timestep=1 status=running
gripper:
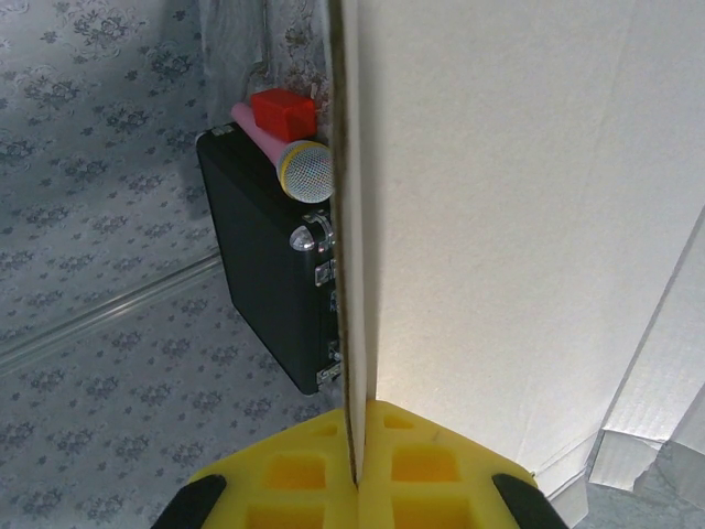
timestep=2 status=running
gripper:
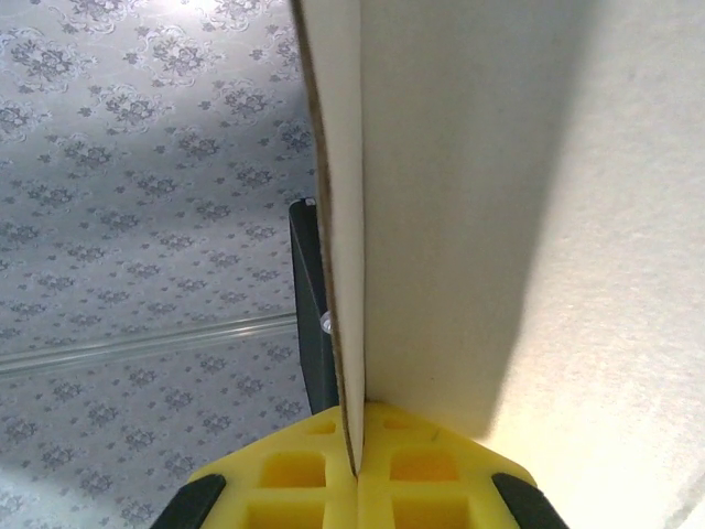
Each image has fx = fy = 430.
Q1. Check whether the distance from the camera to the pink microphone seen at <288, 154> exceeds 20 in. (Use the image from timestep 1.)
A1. no

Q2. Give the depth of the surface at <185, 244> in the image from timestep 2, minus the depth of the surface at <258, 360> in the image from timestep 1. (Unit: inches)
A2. -4.6

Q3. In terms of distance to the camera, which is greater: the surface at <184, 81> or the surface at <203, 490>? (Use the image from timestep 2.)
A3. surface at <184, 81>

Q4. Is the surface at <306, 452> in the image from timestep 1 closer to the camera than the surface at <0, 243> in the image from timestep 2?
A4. yes

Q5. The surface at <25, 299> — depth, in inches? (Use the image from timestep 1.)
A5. 25.8

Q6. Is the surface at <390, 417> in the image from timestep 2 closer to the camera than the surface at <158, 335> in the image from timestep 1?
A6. yes

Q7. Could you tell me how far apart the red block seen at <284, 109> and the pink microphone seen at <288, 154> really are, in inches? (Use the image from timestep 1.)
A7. 1.5

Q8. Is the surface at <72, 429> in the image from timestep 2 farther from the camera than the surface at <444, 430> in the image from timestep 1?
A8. yes

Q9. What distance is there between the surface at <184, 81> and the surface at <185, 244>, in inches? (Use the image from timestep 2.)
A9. 10.9

